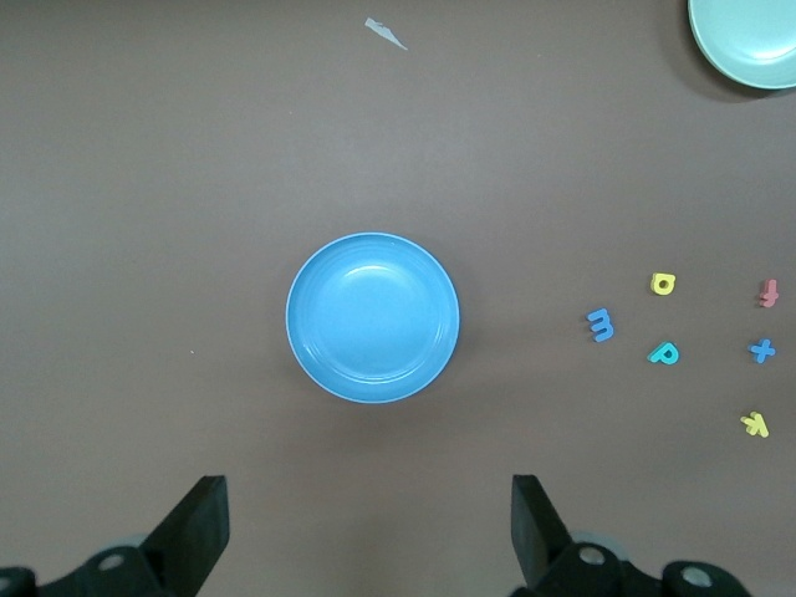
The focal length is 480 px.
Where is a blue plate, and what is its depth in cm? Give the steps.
Pixel: (371, 317)
Opposite edges: (286, 317), (458, 317)
Apparent size = 458 - 286 = 172 px
Real size ≈ 19.5 cm
Distance = focal length · real size / apparent size = 480 · 19.5 / 172 = 54.4 cm
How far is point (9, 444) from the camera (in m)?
0.589
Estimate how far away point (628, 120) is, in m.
0.546
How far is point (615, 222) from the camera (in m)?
0.561
